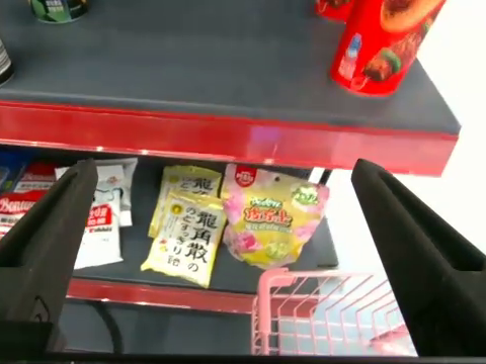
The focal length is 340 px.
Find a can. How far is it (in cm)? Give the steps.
Position in the image: (388, 23)
Endpoints: (348, 20), (415, 55)
Span in the image = √((415 - 348)² + (55 - 20)²) = 76 px
True span ≈ 6.3 cm
Distance = focal length · true span / span in the image = 340 · 6.3 / 76 = 28.2 cm
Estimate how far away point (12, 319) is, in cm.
6.6
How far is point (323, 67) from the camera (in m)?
0.34
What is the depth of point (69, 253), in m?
0.10
